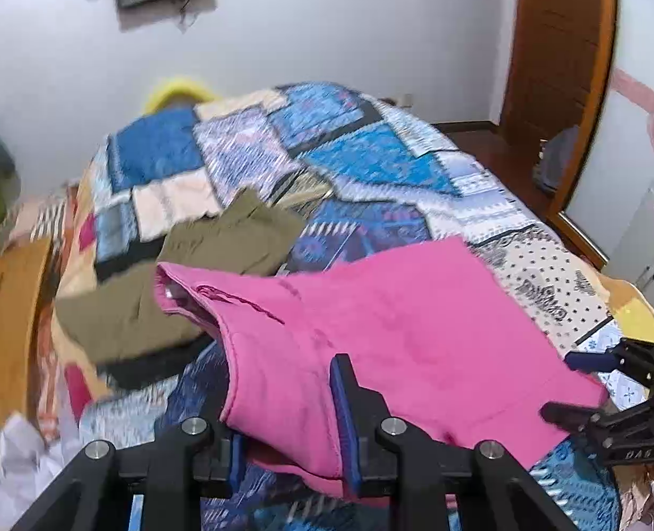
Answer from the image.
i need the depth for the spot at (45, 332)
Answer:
39.9cm
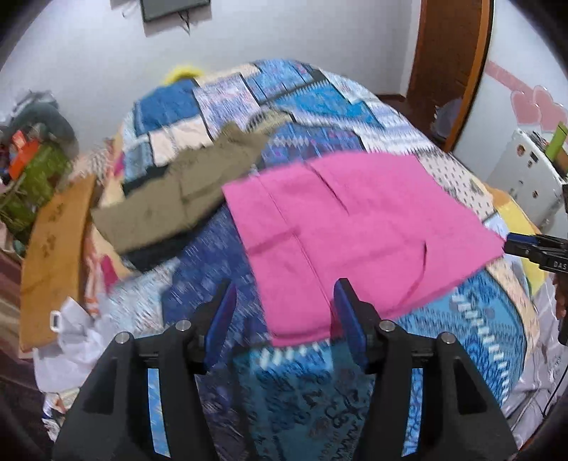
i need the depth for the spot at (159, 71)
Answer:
92.8cm
